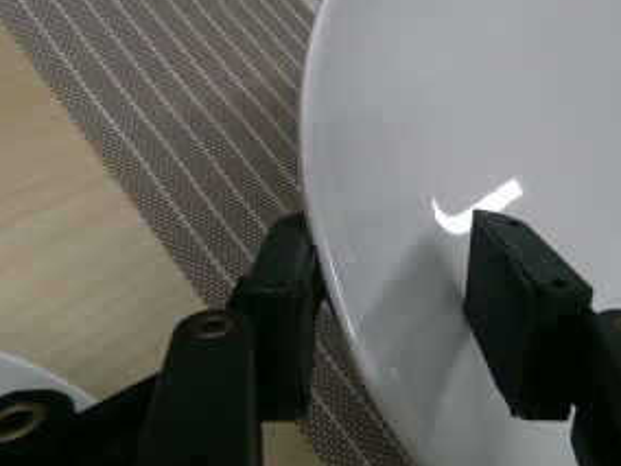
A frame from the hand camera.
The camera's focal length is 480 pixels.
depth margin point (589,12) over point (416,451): 7.3 centimeters.
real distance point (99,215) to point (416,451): 15.1 centimeters.
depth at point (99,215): 18.5 centimeters.
